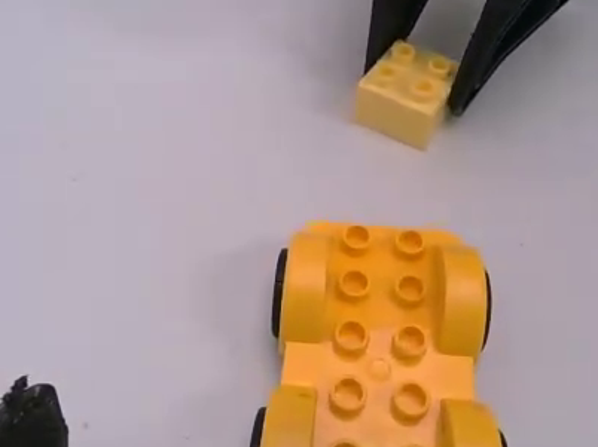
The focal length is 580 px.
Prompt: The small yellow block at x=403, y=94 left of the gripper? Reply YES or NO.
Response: NO

